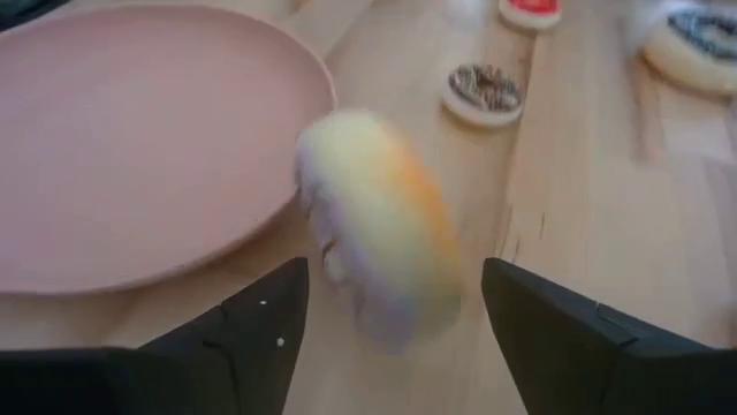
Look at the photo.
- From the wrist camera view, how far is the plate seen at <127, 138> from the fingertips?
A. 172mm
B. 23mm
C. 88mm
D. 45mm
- A.
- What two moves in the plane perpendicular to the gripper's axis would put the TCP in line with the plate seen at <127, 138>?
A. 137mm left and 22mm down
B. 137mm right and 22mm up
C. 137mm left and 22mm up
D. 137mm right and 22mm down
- C.
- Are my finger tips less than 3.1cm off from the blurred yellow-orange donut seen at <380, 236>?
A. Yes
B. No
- A.
